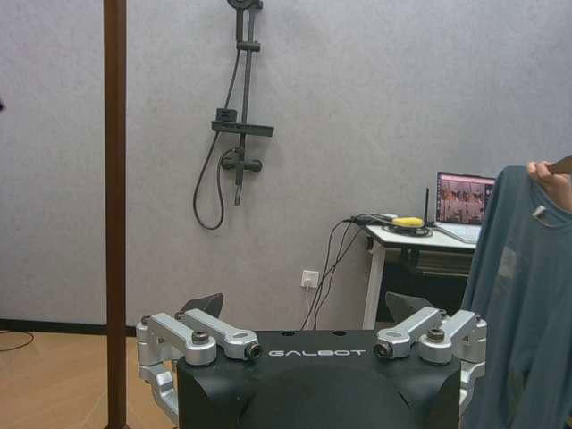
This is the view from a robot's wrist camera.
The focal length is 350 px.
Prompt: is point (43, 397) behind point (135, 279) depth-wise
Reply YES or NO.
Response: NO

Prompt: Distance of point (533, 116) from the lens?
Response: 1.73 metres

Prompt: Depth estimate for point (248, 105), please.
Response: 1.66 metres

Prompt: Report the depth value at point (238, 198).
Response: 1.64 metres

